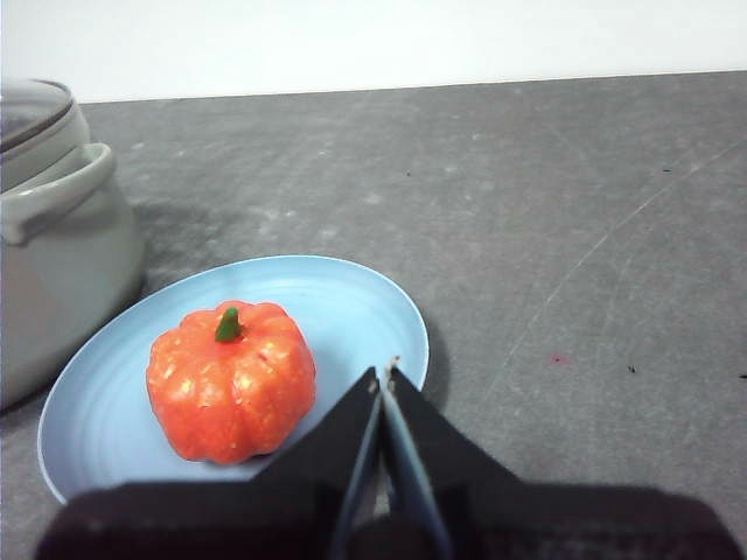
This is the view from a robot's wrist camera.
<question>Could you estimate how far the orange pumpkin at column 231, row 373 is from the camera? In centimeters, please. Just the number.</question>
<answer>22.9</answer>
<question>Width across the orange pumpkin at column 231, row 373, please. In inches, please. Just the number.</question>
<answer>2.9</answer>
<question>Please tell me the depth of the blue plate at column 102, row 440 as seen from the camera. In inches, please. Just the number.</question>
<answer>10.6</answer>
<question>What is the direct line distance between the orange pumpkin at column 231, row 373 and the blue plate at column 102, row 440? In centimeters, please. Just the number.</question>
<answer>9.6</answer>
